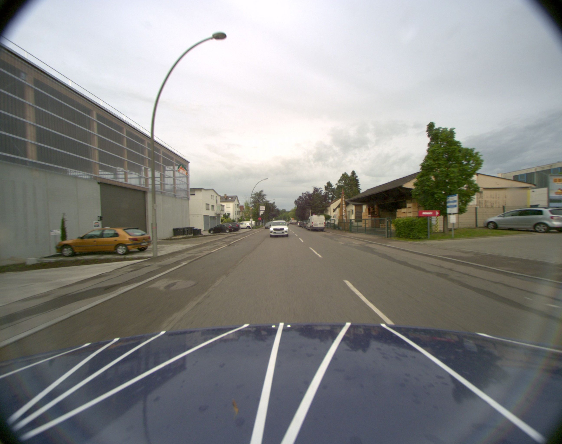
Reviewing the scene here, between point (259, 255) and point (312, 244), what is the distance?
5.81 m

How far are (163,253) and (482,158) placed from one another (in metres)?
20.9

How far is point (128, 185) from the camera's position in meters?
20.6

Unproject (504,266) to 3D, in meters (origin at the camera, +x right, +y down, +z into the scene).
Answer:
(7.98, 1.51, 7.08)

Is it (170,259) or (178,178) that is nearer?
(170,259)

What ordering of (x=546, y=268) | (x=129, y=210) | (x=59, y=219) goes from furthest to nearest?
1. (x=129, y=210)
2. (x=59, y=219)
3. (x=546, y=268)

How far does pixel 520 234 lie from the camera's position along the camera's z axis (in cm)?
1260

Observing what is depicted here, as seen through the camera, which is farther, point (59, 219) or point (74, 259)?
point (59, 219)

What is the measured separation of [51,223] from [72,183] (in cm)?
339

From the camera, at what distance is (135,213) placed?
72.3 ft

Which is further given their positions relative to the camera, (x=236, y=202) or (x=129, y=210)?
(x=236, y=202)

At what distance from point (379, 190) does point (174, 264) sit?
2902 cm

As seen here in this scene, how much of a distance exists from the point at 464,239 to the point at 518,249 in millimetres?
3654

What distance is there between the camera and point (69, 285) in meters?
5.77

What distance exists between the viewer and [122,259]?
923 cm

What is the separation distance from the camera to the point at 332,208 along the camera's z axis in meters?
72.9

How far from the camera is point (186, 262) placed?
342 inches

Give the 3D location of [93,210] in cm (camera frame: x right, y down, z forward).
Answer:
(-1598, -114, 1675)

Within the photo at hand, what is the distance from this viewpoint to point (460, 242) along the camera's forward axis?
12343mm

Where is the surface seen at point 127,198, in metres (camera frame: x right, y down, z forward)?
(-16.38, -2.67, 20.85)

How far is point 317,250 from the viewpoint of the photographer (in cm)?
1132

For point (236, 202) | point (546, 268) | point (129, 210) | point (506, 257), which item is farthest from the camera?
point (236, 202)

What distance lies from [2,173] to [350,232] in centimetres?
2909
